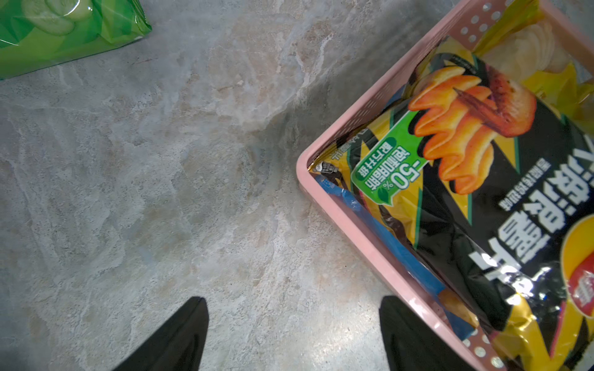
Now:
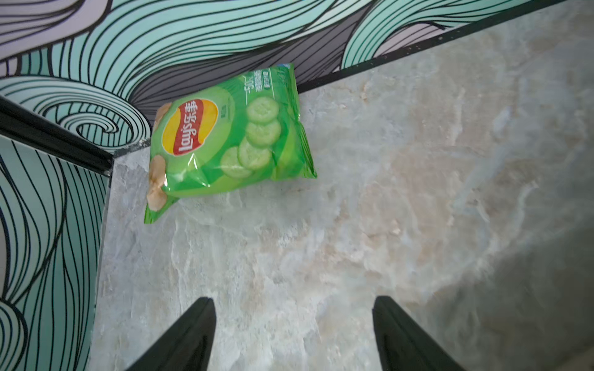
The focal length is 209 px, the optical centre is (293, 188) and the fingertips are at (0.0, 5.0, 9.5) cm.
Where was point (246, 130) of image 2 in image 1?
out of view
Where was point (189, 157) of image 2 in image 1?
out of view
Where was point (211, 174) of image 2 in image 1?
[16, 27]
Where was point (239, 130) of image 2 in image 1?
out of view
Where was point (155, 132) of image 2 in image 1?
out of view
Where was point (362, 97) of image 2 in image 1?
out of view
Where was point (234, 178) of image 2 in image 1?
[51, 33]
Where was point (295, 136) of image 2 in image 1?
out of view
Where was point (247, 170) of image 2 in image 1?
[65, 20]
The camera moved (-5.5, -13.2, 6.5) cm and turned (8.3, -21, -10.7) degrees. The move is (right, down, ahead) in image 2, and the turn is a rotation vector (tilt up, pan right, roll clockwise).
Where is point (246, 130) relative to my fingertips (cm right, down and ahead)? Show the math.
In image 1: out of view, so can't triangulate
Depth by eye ≈ 22.3 cm
Right of the camera ≈ -5.1 cm
Down from the camera ≈ -5.8 cm
Offset = (right, down, depth) − fingertips = (-5.1, -5.8, 22.3) − (0.0, 5.0, 9.5) = (-5.1, -10.8, 12.8) cm
Between the fingers? no
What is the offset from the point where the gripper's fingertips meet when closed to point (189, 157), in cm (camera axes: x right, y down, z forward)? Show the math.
In image 1: out of view, so can't triangulate
Depth by eye ≈ 22.5 cm
Right of the camera = (x − centre x) × depth ÷ focal length = (189 − 293) × 22.5 ÷ 209 = -11.2 cm
Down from the camera = (y − centre y) × depth ÷ focal length = (157 − 188) × 22.5 ÷ 209 = -3.3 cm
Offset = (right, down, depth) − fingertips = (-11.2, -3.3, 22.5) − (0.0, 5.0, 9.5) = (-11.2, -8.3, 13.0) cm
Between the fingers? no
